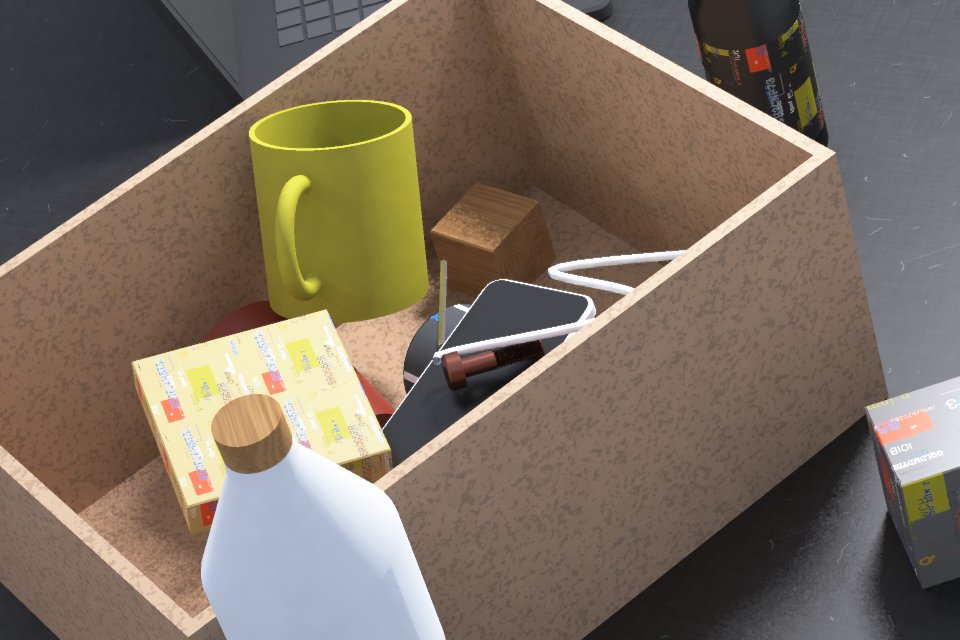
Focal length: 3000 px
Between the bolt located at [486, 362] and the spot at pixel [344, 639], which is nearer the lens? the spot at pixel [344, 639]
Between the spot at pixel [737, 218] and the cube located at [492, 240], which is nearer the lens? the spot at pixel [737, 218]
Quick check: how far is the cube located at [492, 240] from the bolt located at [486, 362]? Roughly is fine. 0.2 metres
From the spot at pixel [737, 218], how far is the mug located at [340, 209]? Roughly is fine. 0.2 metres
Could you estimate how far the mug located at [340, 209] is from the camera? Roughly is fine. 1.6 metres
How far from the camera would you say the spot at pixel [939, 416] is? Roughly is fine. 1.5 metres
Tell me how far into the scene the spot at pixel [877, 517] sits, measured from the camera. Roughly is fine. 1.5 metres
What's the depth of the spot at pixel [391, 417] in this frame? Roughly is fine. 1.5 metres
